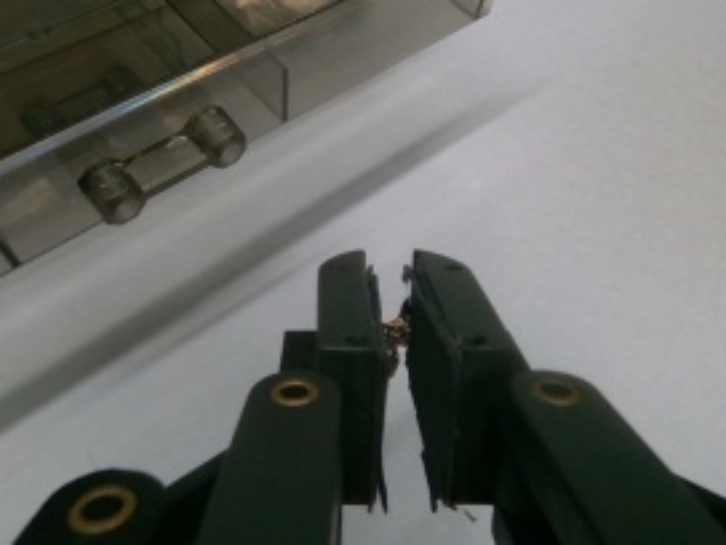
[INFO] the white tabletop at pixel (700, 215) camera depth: 19.1cm
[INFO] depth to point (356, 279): 9.6cm
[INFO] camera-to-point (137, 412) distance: 14.2cm
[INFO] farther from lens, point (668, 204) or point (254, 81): Point (668, 204)
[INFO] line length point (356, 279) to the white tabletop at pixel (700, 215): 14.7cm
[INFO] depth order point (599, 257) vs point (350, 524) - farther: Point (599, 257)
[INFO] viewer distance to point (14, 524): 12.7cm
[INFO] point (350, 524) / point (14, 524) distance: 7.7cm
